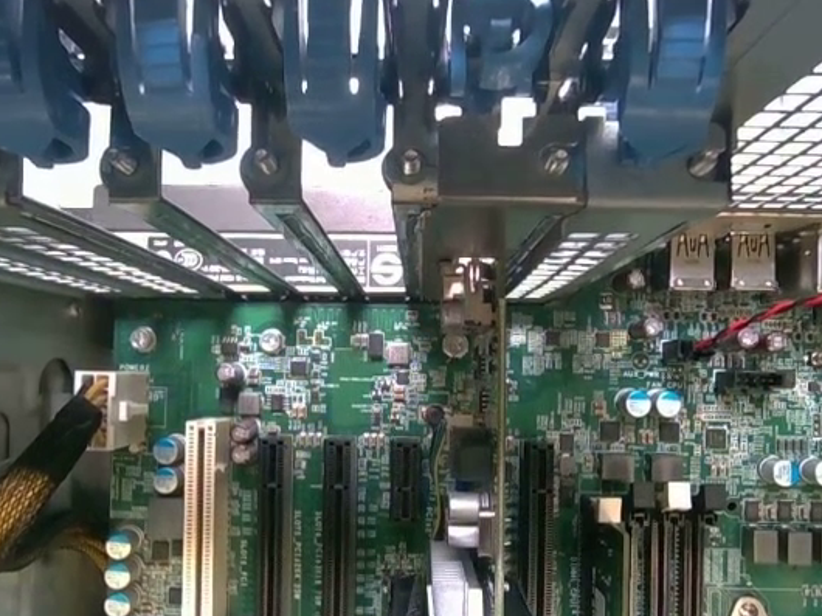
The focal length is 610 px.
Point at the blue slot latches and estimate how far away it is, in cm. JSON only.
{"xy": [332, 64], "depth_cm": 7.2}
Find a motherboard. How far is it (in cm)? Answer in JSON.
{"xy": [686, 452], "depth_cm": 19.3}
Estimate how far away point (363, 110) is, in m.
0.075
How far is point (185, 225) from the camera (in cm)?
10.4
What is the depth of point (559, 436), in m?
0.194
